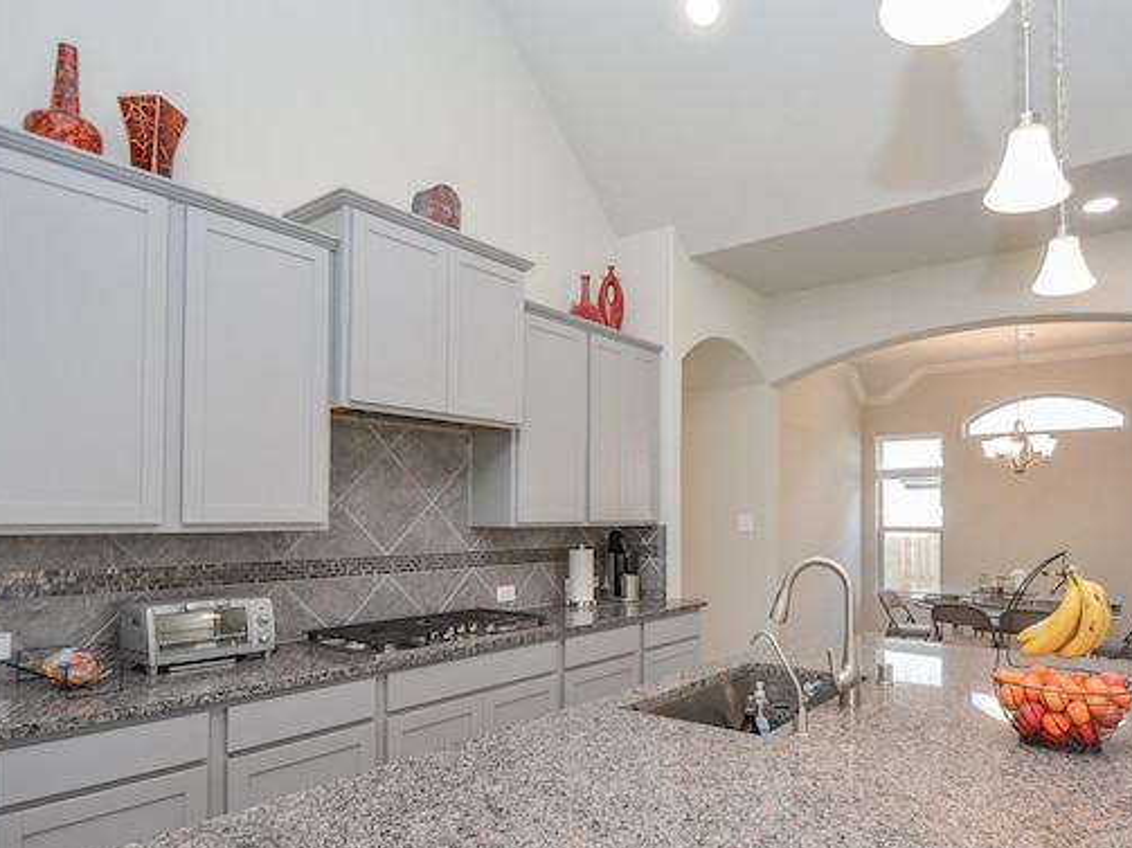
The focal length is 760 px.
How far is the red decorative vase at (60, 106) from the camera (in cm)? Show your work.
Edges: (65, 42), (65, 145)
Real size ≈ 29.0 cm
Size in the image = 145 − 42 = 103 px
Depth = focal length × real size / size in the image = 760 × 29.0 / 103 = 214.0 cm
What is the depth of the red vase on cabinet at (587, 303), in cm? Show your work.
Edges: (587, 273), (587, 320)
Real size ≈ 24.6 cm
Size in the image = 320 − 273 = 47 px
Depth = focal length × real size / size in the image = 760 × 24.6 / 47 = 397.8 cm
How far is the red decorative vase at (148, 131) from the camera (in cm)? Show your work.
Edges: (154, 94), (154, 174)
Real size ≈ 24.4 cm
Size in the image = 174 − 94 = 80 px
Depth = focal length × real size / size in the image = 760 × 24.4 / 80 = 231.8 cm
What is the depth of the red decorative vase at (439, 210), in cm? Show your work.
Edges: (410, 207), (462, 207)
Real size ≈ 21.1 cm
Size in the image = 462 − 410 = 52 px
Depth = focal length × real size / size in the image = 760 × 21.1 / 52 = 308.4 cm
